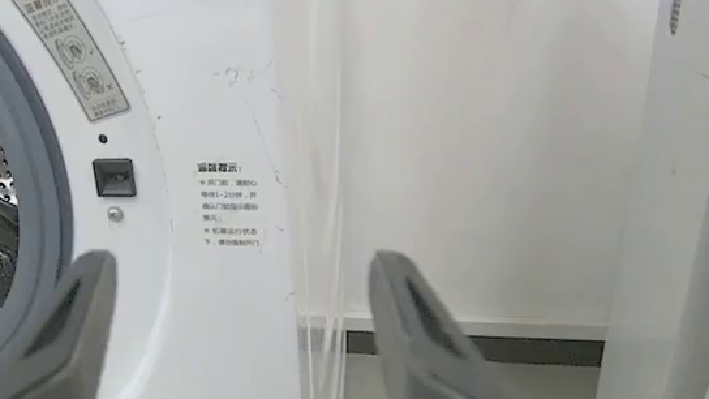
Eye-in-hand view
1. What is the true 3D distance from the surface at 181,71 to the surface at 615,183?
The distance is about 0.682 metres.
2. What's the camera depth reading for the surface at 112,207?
About 0.346 metres from the camera.
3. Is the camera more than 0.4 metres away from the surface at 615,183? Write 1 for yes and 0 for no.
1
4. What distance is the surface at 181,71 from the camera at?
It's roughly 0.296 metres from the lens.
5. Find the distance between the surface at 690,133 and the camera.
The surface at 690,133 sits about 0.561 metres away.
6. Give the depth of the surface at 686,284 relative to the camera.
0.565 metres from the camera.
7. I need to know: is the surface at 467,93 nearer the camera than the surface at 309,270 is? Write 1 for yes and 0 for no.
0
